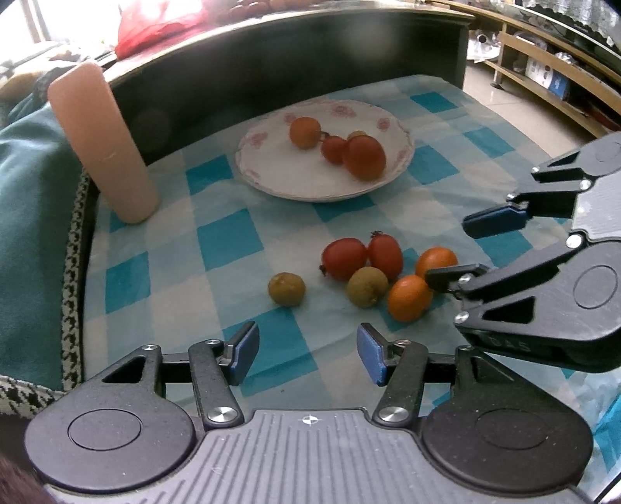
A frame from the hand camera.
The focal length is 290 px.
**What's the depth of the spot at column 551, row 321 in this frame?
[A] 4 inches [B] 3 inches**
B

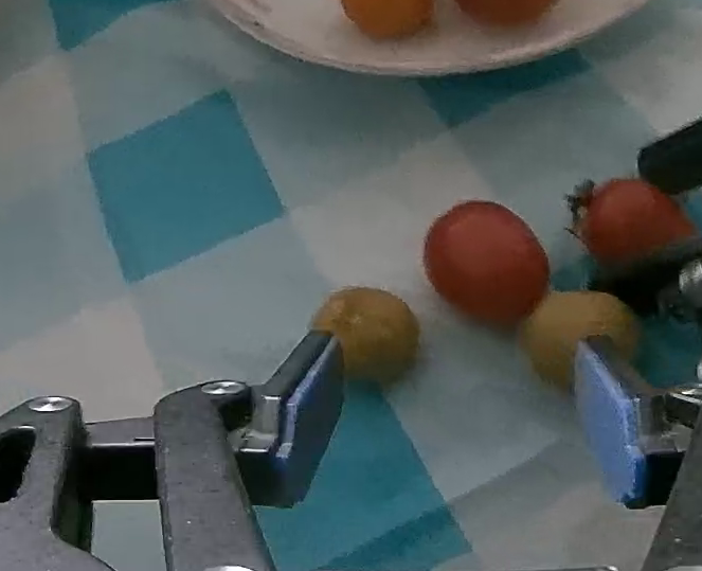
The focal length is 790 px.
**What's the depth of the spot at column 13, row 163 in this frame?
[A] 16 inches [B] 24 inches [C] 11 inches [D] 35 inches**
C

